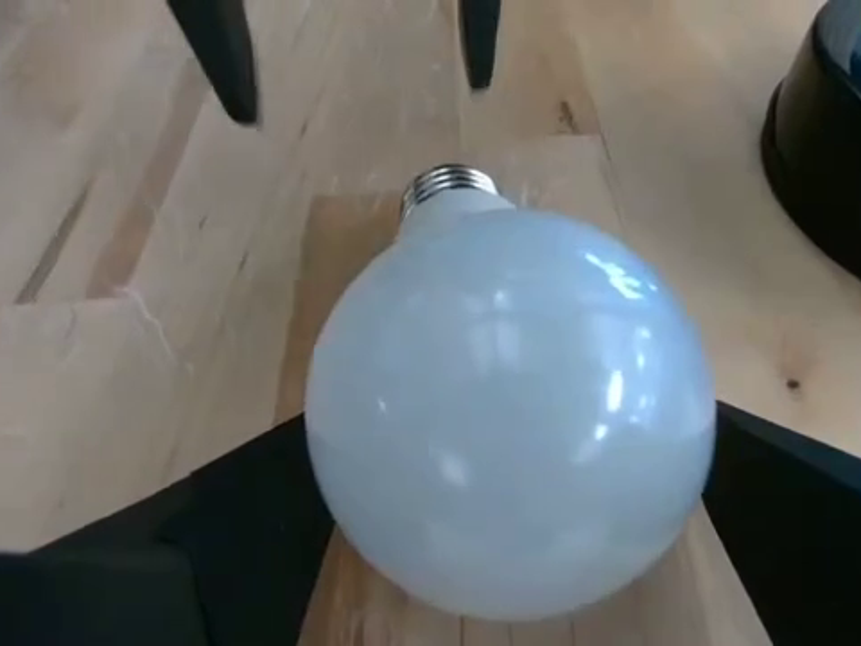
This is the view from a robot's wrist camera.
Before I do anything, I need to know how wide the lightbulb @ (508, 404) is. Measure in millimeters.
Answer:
Just about 54 mm.
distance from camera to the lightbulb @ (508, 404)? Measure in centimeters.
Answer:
That's 6.9 cm.
